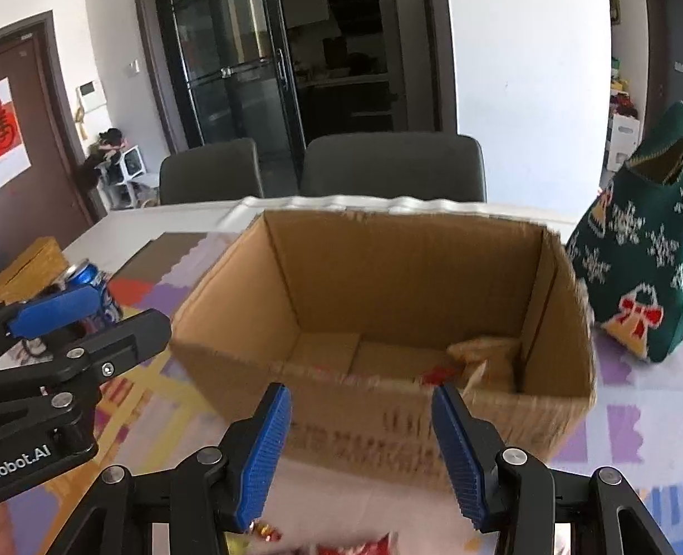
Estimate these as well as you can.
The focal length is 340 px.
Distance from camera: which is greater, point (473, 118) or point (524, 271)?
=> point (473, 118)
Range to point (372, 187)?
=> 26.2 in
How far into the scene is point (316, 147), counting from the camera?
=> 27.2 in
Calculate the distance from point (316, 147) to point (473, 118).
=> 30.4 in
Tell me whether point (372, 124) is closer to the camera than point (468, 62). Reply YES or NO.
=> NO
In three-dimensional space, how far apart are point (372, 187) and point (468, 62)?
=> 31.1 in
Can you tell how far point (183, 85) is from the camera?
=> 61.5 in
Point (183, 85) from point (524, 271), distance?
=> 78.6 in
